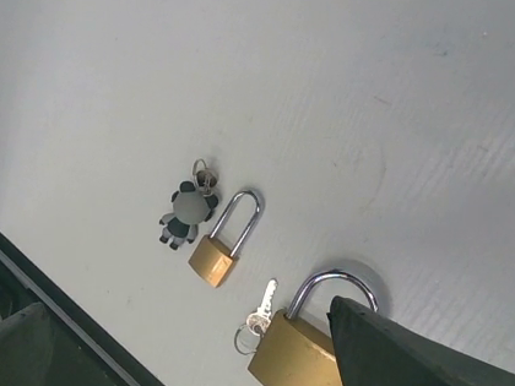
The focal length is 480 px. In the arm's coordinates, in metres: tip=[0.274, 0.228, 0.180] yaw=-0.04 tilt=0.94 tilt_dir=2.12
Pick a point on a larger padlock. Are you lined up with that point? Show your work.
Larger padlock: pixel (293, 363)
Where the gripper would land if lowered straight down: (366, 248)
Offset right in the image ≈ -0.038 m
Offset up in the image ≈ -0.076 m
Image right, in the arm's axes = (cos(yaw), sin(yaw)) = (cos(-0.04), sin(-0.04)) = (0.999, -0.040)
Image up, in the arm's axes = (-sin(yaw), cos(yaw)) = (0.040, 0.999)
Move = offset right × image right + offset up × image up = -0.038 × (0.999, -0.040) + (-0.076) × (0.040, 0.999) = (-0.041, -0.074) m
Goal = tip + move = (0.274, 0.228) + (-0.041, -0.074) = (0.233, 0.154) m
Length of the move = √((-0.041)² + (-0.074)²) = 0.085 m
Lined up (within 0.02 m)? 0.085 ≥ 0.02, so no
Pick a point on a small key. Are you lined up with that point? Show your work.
Small key: pixel (258, 320)
Where the gripper would land if lowered straight down: (366, 248)
Offset right in the image ≈ -0.072 m
Offset up in the image ≈ -0.056 m
Image right, in the arm's axes = (cos(yaw), sin(yaw)) = (cos(-0.04), sin(-0.04)) = (0.999, -0.040)
Image up, in the arm's axes = (-sin(yaw), cos(yaw)) = (0.040, 0.999)
Move = offset right × image right + offset up × image up = -0.072 × (0.999, -0.040) + (-0.056) × (0.040, 0.999) = (-0.074, -0.053) m
Goal = tip + move = (0.274, 0.228) + (-0.074, -0.053) = (0.200, 0.175) m
Length of the move = √((-0.074)² + (-0.053)²) = 0.091 m
Lined up (within 0.02 m)? 0.091 ≥ 0.02, so no
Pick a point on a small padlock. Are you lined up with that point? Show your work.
Small padlock: pixel (213, 259)
Where the gripper would land if lowered straight down: (366, 248)
Offset right in the image ≈ -0.102 m
Offset up in the image ≈ -0.015 m
Image right, in the arm's axes = (cos(yaw), sin(yaw)) = (cos(-0.04), sin(-0.04)) = (0.999, -0.040)
Image up, in the arm's axes = (-sin(yaw), cos(yaw)) = (0.040, 0.999)
Move = offset right × image right + offset up × image up = -0.102 × (0.999, -0.040) + (-0.015) × (0.040, 0.999) = (-0.102, -0.011) m
Goal = tip + move = (0.274, 0.228) + (-0.102, -0.011) = (0.172, 0.217) m
Length of the move = √((-0.102)² + (-0.011)²) = 0.103 m
Lined up (within 0.02 m)? 0.103 ≥ 0.02, so no
